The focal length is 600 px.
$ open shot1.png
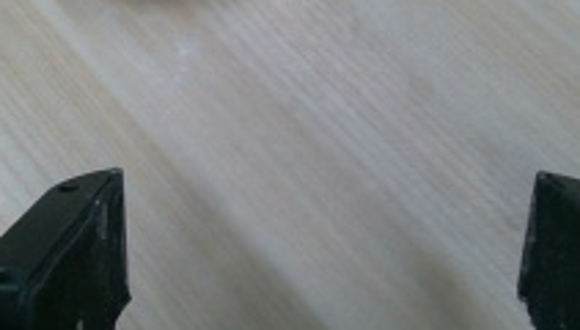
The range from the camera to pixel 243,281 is 13 cm.
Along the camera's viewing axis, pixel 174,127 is 14 cm out.
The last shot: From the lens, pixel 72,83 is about 14 cm away.
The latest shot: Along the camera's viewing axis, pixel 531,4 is 14 cm out.
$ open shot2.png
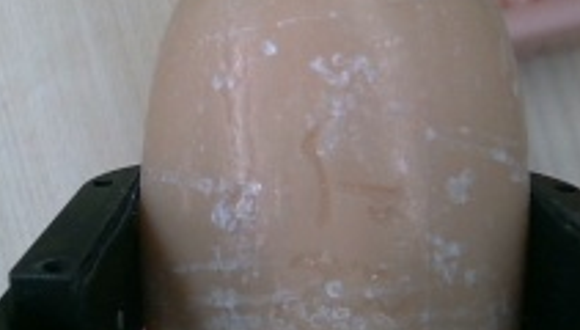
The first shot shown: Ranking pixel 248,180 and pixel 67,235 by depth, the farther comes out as pixel 248,180.
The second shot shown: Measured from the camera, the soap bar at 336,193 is 7 cm away.
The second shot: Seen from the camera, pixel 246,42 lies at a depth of 7 cm.
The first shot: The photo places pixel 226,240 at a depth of 13 cm.
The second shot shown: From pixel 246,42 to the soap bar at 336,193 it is 2 cm.
